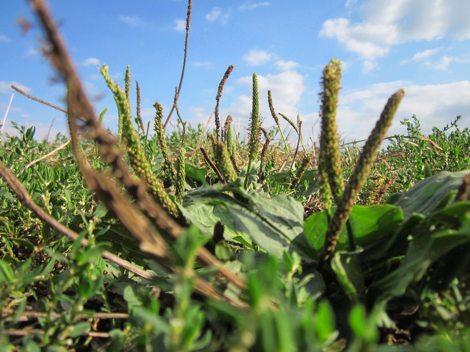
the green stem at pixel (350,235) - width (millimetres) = 3
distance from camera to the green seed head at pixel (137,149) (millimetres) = 192
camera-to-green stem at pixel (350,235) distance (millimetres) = 195
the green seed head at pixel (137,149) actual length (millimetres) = 85
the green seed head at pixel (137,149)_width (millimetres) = 8
